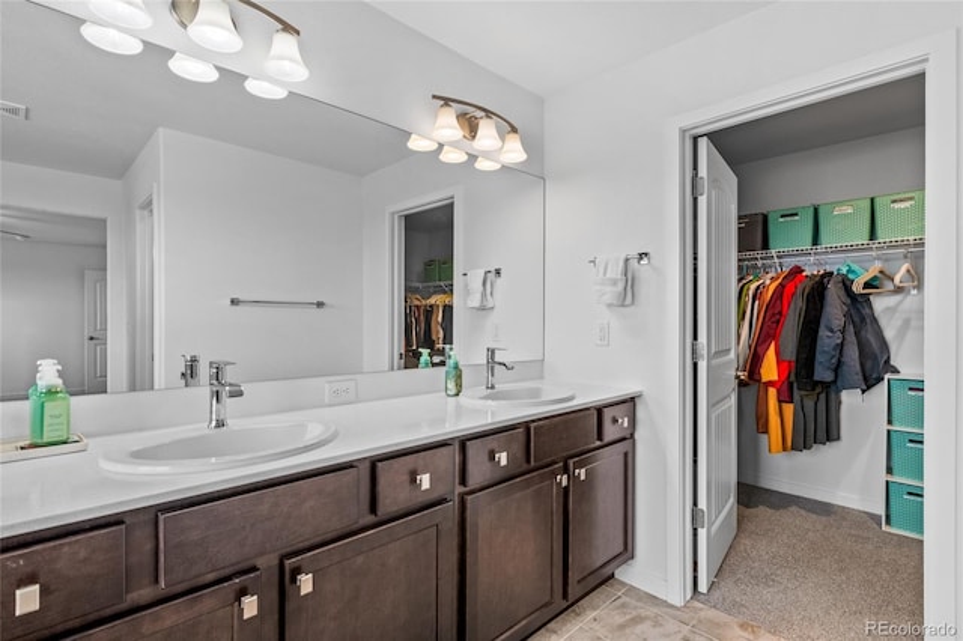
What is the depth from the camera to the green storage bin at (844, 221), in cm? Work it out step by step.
Edges: (817, 221), (872, 221)
Physical span parallel to the image plane ≈ 33.3 cm
Span in pixels = 872 - 817 = 55 px
Focal length ≈ 510 px
Depth = focal length × physical span / span in pixels = 510 × 33.3 / 55 = 308.8 cm
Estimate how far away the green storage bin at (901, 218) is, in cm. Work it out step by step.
Edges: (873, 215), (924, 215)
Physical span parallel to the image plane ≈ 29.5 cm
Span in pixels = 924 - 873 = 51 px
Depth = focal length × physical span / span in pixels = 510 × 29.5 / 51 = 295.0 cm
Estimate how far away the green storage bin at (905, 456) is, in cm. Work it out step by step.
Edges: (904, 430), (905, 479)
Physical span parallel to the image plane ≈ 26.9 cm
Span in pixels = √((905 - 904)² + (479 - 430)²) = 49 px
Depth = focal length × physical span / span in pixels = 510 × 26.9 / 49 = 280.0 cm
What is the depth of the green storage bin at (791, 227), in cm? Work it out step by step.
Edges: (767, 228), (815, 228)
Physical span parallel to the image plane ≈ 31.6 cm
Span in pixels = 815 - 767 = 48 px
Depth = focal length × physical span / span in pixels = 510 × 31.6 / 48 = 335.8 cm
